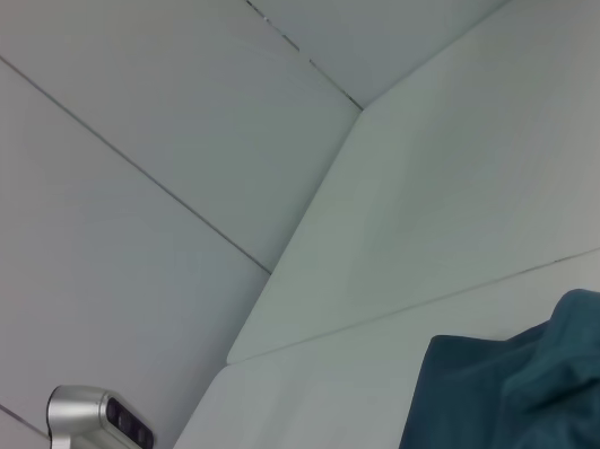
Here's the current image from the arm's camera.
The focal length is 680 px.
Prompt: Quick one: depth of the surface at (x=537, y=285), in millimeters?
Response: 530 millimeters.

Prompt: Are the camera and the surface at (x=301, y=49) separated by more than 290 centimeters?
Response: No.

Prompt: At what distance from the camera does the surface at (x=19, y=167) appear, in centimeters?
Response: 99.1 centimeters.

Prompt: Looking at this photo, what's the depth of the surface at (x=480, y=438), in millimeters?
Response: 451 millimeters.

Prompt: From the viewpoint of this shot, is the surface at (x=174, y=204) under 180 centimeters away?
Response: Yes.

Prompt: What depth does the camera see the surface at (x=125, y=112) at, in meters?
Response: 1.083 meters.

